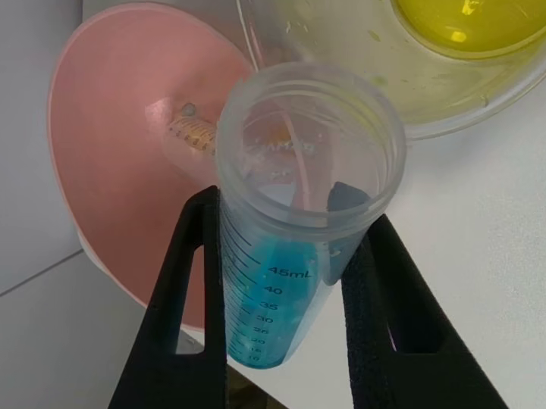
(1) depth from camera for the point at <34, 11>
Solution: About 27.5 centimeters
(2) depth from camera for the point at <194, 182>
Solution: About 28.8 centimeters
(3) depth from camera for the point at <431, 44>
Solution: About 20.6 centimeters
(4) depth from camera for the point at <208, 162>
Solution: About 28.1 centimeters
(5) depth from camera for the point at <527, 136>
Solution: About 20.9 centimeters
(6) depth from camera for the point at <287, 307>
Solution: About 11.7 centimeters
